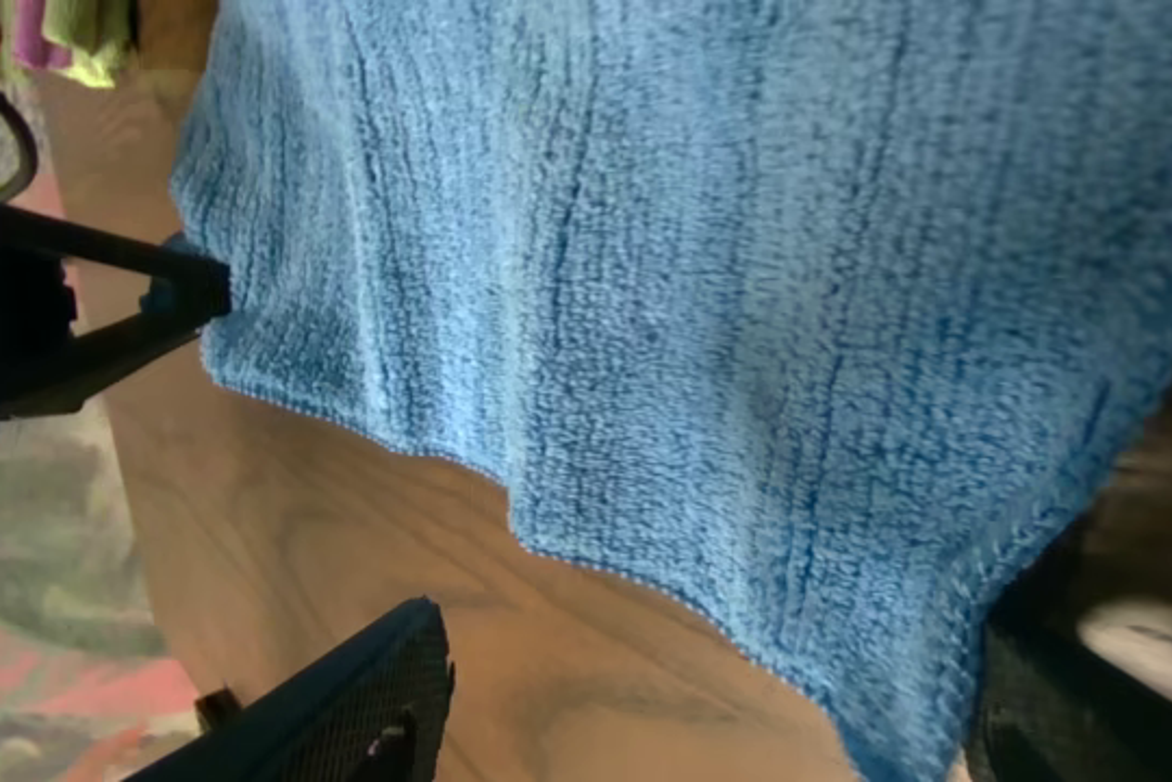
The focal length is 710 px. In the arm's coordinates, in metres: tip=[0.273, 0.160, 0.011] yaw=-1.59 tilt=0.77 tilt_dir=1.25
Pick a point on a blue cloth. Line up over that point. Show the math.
Blue cloth: pixel (758, 268)
Spot straight below the gripper: (773, 593)
Offset right in the picture ≈ -0.007 m
Offset up in the picture ≈ 0.049 m
Picture right, in the arm's axes = (cos(yaw), sin(yaw)) = (cos(-1.59), sin(-1.59)) = (-0.019, -1.000)
Picture up, in the arm's axes = (-sin(yaw), cos(yaw)) = (1.000, -0.019)
Move = offset right × picture right + offset up × picture up = -0.007 × (-0.019, -1.000) + 0.049 × (1.000, -0.019) = (0.049, 0.006) m
Goal = tip + move = (0.273, 0.160) + (0.049, 0.006) = (0.322, 0.166) m
Distance to move = √(0.049² + 0.006²) = 0.049 m
Lined up before the move (within 0.02 m)? 0.049 ≥ 0.02, so no
